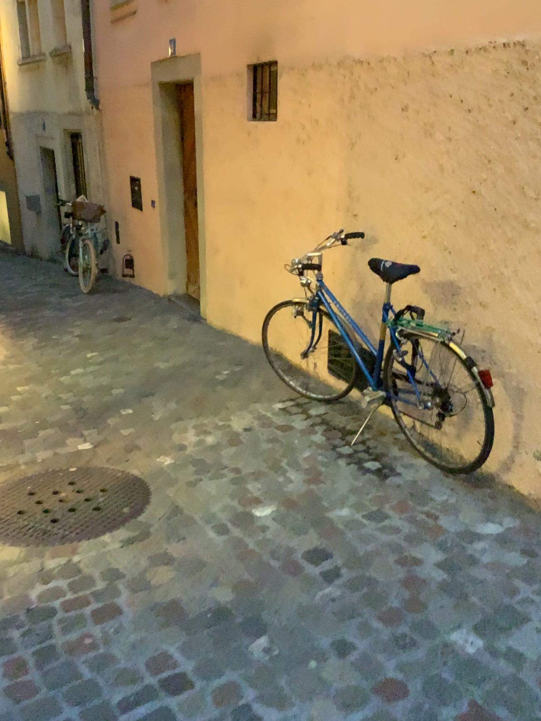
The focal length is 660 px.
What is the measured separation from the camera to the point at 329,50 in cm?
371

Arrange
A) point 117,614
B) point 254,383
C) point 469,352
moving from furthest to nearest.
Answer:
point 254,383, point 469,352, point 117,614

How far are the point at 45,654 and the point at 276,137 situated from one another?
3.49 metres

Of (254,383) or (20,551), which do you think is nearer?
(20,551)

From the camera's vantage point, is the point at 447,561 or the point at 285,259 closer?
the point at 447,561

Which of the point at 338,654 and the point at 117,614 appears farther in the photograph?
the point at 117,614

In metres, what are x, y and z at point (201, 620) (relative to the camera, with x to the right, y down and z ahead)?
(-0.21, 0.79, 2.02)

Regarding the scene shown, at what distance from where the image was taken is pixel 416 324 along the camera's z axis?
2.89 meters

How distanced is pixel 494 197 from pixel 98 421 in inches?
93.8

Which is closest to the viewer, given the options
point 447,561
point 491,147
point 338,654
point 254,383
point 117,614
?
point 338,654

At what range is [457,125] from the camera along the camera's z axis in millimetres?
2839

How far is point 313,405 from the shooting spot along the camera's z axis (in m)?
3.92

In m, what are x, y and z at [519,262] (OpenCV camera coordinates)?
(0.98, -0.39, 2.60)

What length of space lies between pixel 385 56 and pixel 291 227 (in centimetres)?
134

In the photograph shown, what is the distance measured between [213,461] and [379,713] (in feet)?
5.54

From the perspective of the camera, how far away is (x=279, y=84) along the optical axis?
14.0 feet

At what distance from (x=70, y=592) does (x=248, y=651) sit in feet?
2.12

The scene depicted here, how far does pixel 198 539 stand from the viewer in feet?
8.24

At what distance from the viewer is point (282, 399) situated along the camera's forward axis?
4031mm

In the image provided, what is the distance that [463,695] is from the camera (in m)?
1.74

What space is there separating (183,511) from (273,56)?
3077 millimetres

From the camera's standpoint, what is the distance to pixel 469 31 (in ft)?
8.91

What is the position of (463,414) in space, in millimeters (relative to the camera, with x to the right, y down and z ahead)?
(878, 248, 3015)
